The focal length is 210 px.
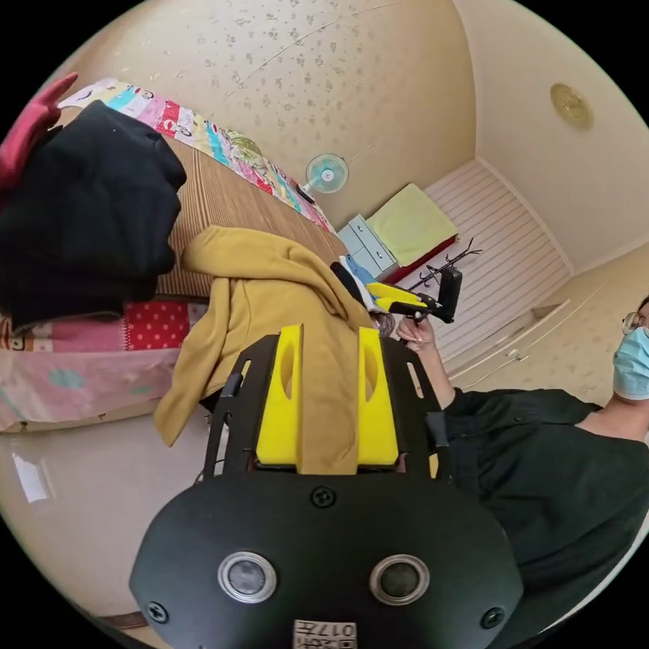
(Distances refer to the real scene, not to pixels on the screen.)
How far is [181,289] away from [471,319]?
12.245 feet

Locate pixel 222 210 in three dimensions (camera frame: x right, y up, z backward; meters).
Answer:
(-0.388, 0.431, -0.684)

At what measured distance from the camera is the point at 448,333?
3162mm

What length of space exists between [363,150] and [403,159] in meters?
0.76

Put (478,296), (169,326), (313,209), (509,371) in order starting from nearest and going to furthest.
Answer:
(169,326) < (509,371) < (313,209) < (478,296)

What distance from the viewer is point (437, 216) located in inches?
109.00

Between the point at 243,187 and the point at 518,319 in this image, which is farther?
the point at 518,319

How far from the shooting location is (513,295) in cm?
252.9

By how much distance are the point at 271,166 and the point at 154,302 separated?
214.6 cm

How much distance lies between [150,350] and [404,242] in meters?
3.42

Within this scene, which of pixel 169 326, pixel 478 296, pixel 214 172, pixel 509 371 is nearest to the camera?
pixel 169 326

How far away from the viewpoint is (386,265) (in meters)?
3.04

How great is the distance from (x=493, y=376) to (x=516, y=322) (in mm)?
1987

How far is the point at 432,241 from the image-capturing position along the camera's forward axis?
9.356 ft

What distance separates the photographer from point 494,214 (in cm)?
256.3

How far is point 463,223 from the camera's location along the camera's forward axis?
2859 mm

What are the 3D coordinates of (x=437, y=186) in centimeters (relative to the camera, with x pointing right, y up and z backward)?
(198.5, 250.4, -300.4)

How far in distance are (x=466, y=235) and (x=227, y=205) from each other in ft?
11.82

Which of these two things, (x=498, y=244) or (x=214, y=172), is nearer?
(x=214, y=172)

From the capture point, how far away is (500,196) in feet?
8.06

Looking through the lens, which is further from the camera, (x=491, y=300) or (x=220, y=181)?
(x=491, y=300)

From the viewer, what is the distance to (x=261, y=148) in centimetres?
163.8

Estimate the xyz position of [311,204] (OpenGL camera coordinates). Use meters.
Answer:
(-0.148, 1.312, -2.107)
